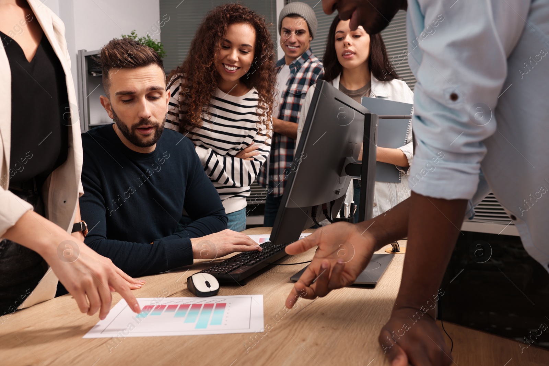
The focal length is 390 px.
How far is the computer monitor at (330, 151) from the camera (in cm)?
88.1
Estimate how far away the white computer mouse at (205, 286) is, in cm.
80.6
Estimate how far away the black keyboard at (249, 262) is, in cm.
95.4
